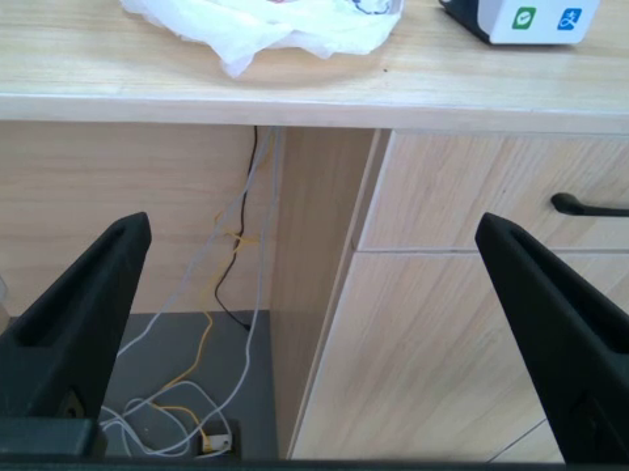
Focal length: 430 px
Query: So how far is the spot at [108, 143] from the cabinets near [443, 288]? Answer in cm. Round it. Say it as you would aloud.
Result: seventy-two centimetres
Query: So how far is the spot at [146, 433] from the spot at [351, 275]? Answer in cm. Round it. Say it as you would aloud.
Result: ninety-one centimetres
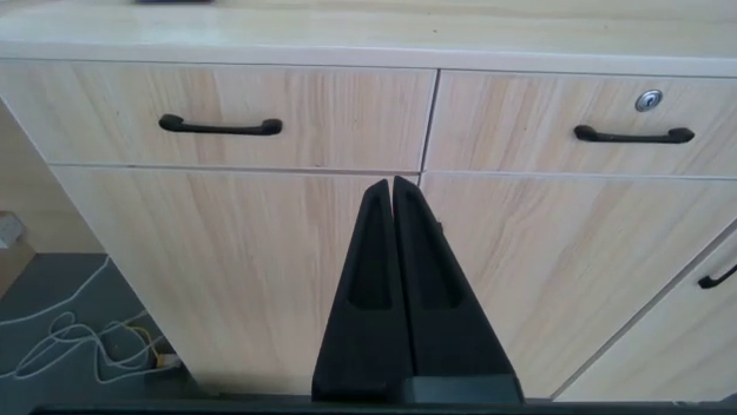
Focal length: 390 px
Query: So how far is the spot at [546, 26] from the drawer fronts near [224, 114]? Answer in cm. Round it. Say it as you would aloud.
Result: thirty-eight centimetres
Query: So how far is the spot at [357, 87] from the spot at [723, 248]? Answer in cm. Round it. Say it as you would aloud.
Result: seventy-two centimetres
